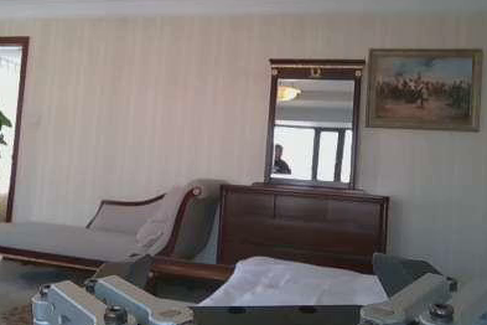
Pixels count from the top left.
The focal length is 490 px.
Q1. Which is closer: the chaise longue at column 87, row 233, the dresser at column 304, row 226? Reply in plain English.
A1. Looks like the dresser.

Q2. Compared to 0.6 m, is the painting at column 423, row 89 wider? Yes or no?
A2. Yes.

